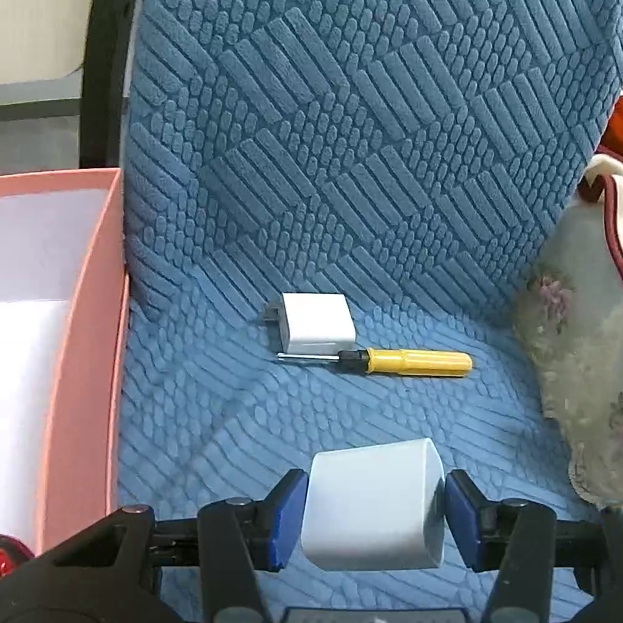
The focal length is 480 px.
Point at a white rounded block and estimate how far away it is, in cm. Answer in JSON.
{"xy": [373, 502], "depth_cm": 13.2}
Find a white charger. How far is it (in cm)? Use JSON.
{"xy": [314, 321], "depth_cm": 37.5}
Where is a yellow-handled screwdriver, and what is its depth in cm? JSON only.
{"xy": [363, 361], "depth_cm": 38.0}
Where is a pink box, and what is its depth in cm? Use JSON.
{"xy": [5, 284], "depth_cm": 30.0}
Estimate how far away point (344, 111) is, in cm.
30.2
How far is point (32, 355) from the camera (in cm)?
29.4
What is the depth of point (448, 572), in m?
0.294
